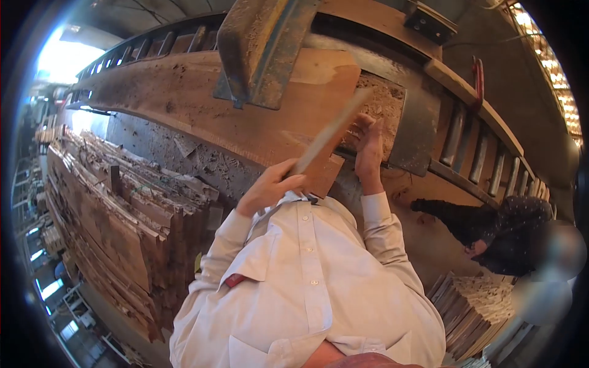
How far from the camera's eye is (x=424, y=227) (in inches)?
58.37

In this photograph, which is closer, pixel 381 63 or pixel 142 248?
pixel 381 63

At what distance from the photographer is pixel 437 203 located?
116.7 centimetres

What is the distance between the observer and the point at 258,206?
14.84 inches

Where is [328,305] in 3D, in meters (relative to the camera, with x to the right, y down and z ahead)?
(0.034, 0.136, 0.196)

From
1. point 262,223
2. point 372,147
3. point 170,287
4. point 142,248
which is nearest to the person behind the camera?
point 372,147

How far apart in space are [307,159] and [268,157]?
0.557 ft

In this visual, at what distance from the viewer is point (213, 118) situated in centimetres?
50.4

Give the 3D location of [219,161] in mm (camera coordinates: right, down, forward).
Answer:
(-695, -278, 1498)

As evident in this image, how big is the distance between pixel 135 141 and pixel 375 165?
8.103ft

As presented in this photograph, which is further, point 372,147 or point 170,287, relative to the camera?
point 170,287

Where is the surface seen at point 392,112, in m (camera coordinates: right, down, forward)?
(0.302, -0.262, 0.518)

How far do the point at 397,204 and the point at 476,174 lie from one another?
0.970 m

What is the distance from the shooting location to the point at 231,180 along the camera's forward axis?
1513 millimetres

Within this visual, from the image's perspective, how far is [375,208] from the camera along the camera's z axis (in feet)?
1.354

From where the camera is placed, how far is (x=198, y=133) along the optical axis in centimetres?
51.2

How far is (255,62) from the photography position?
1.006ft

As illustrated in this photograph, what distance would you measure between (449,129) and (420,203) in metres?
0.932

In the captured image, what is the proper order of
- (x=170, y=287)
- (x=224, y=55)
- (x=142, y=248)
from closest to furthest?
(x=224, y=55) < (x=142, y=248) < (x=170, y=287)

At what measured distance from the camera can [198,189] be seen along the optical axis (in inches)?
52.39

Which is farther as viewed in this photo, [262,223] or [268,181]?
[262,223]

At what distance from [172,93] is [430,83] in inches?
36.77

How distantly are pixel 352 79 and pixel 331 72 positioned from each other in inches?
2.56
